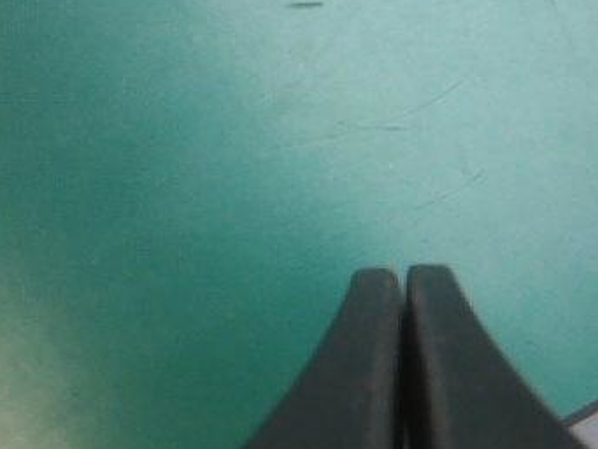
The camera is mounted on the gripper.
(1) distance from camera to pixel (4, 339) in inches? Round it. Answer in a sentence.
Solution: The distance from the camera to pixel (4, 339) comes out to 9 inches.
(2) What depth would a depth sensor at the camera report for pixel (365, 139) in inches? Round it. Tell me briefly.
Solution: Pixel (365, 139) sits 9 inches from the camera.
(3) How much distance separates the camera from pixel (486, 221) in inches? Round it. Answer in a sentence.
Solution: From the viewpoint of this photo, pixel (486, 221) is 9 inches away.
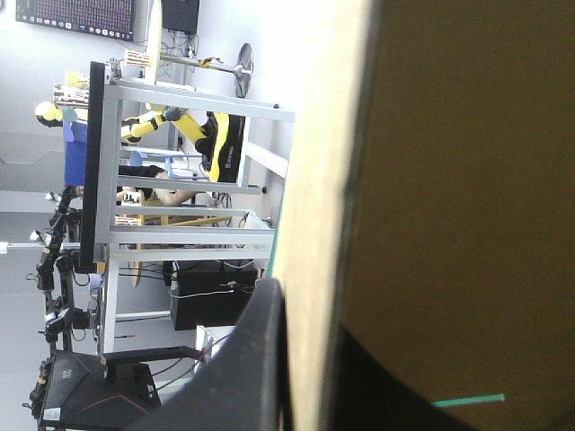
(4) distance from camera to pixel (90, 285) in inches? Round it. Answer in a sentence.
Solution: The distance from the camera to pixel (90, 285) comes out to 87 inches.
(5) What depth would a depth sensor at the camera report for pixel (168, 351) in inches? Round it. Tell me briefly.
Solution: Pixel (168, 351) sits 70 inches from the camera.
(6) How much distance separates the camera from pixel (20, 177) in inches? Round it. Answer in a sentence.
Solution: From the viewpoint of this photo, pixel (20, 177) is 193 inches away.
